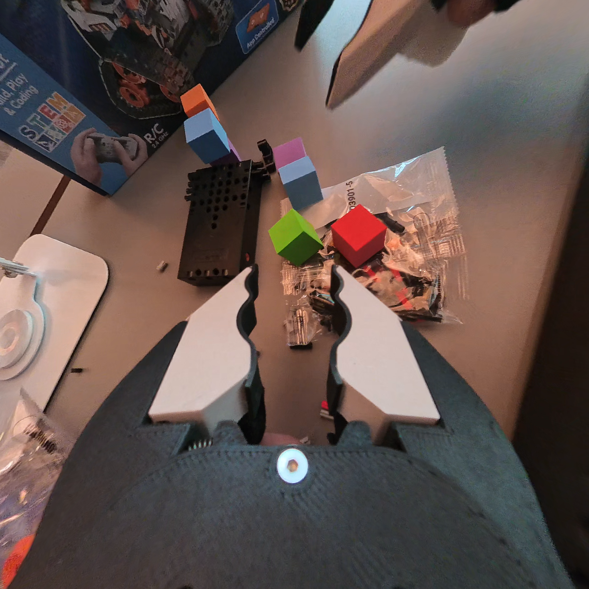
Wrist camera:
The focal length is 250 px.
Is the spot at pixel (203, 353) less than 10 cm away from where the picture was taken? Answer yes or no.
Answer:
yes
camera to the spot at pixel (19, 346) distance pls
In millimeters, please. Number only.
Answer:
253
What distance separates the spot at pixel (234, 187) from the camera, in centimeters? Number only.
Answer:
20.8
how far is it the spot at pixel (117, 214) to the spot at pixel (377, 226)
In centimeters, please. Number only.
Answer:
28.3
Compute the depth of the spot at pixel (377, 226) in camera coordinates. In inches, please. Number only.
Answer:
6.0
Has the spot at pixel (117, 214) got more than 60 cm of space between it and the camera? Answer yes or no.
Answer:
no
